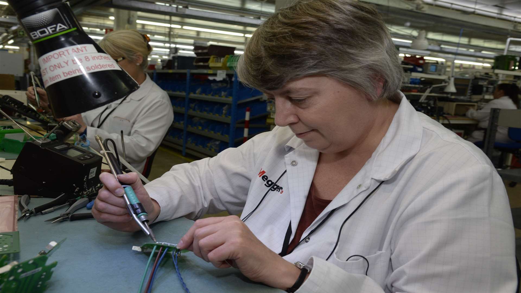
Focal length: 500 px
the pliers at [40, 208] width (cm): 5
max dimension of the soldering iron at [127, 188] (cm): 21
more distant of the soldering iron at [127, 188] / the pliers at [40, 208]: pliers
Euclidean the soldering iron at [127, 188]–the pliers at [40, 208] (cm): 27
